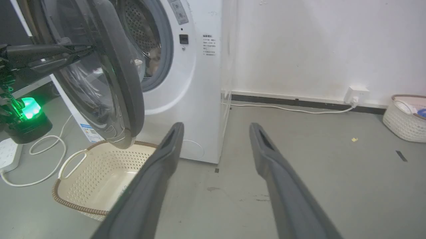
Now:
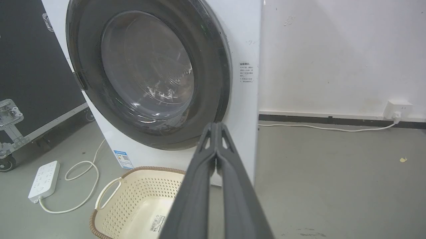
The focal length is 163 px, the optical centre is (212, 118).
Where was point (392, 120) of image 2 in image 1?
[350, 105]
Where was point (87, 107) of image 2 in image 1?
[51, 81]
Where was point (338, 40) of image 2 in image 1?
[309, 24]
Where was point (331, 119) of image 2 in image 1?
[297, 101]
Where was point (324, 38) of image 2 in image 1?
[296, 21]
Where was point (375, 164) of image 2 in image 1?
[329, 143]
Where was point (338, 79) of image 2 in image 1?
[306, 64]
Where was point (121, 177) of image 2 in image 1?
[87, 149]
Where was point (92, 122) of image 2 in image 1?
[59, 97]
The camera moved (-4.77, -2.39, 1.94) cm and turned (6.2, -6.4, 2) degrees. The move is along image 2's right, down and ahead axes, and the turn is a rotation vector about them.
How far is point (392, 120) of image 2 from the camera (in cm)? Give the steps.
Match in image 1: (350, 105)
Lens distortion: too large to triangulate
Estimated depth ~ 80.2 cm
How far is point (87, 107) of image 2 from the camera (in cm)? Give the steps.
Match in image 1: (51, 81)
Lens distortion: too large to triangulate
Estimated depth ~ 124.1 cm
